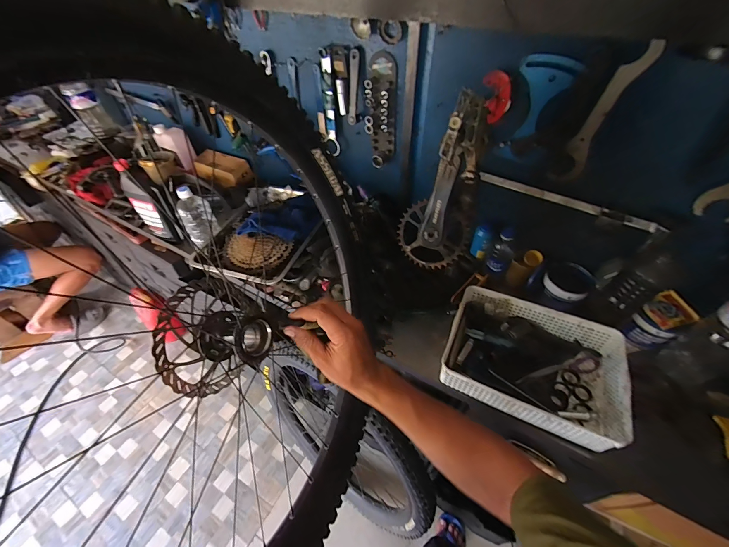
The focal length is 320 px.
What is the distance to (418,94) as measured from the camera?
738 mm

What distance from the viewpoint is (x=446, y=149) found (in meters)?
0.473

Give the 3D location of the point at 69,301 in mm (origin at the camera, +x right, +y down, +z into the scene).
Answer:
(-1637, 157, 1773)

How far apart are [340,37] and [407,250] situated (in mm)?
523

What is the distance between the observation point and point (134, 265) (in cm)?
151.1

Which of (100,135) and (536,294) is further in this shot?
(100,135)

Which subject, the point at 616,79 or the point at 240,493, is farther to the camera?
the point at 240,493

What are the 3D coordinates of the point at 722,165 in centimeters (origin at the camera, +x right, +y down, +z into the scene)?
(57.8, -17.4, 51.6)

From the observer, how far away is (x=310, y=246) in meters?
0.849

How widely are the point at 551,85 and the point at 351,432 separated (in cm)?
75.0

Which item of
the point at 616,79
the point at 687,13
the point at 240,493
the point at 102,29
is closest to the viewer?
the point at 102,29

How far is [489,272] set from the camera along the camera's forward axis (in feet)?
2.808

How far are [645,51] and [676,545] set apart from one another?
104.0cm

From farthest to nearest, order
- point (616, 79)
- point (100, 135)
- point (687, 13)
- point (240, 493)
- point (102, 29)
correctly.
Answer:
point (100, 135) > point (240, 493) > point (616, 79) > point (687, 13) > point (102, 29)

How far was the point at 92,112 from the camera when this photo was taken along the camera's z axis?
134.6cm

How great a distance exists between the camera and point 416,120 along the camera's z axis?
0.782 metres

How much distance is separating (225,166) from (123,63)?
3.147 ft

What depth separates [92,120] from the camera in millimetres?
1361

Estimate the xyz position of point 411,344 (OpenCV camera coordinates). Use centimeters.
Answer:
(11.2, 17.1, 76.4)

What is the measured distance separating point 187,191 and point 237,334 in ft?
2.130

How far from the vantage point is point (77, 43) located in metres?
0.259

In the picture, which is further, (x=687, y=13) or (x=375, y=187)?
(x=375, y=187)

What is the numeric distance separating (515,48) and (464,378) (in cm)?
60.8
